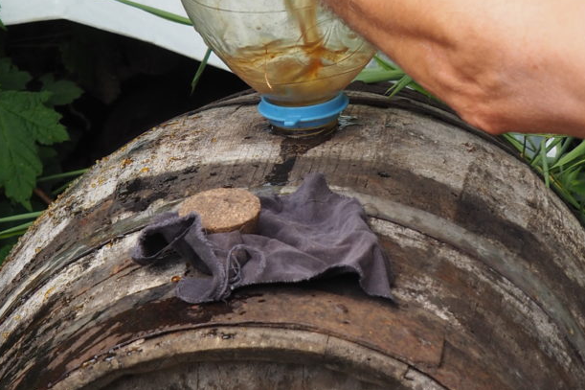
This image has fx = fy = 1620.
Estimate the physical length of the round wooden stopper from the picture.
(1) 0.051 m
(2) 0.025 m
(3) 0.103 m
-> 1
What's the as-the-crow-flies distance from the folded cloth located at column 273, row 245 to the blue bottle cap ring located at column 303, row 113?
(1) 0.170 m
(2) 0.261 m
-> 1
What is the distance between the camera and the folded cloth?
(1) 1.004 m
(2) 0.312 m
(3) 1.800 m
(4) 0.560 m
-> 1
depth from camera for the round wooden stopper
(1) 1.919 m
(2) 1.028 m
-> 2
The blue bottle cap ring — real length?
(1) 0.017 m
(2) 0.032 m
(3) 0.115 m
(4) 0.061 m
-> 4
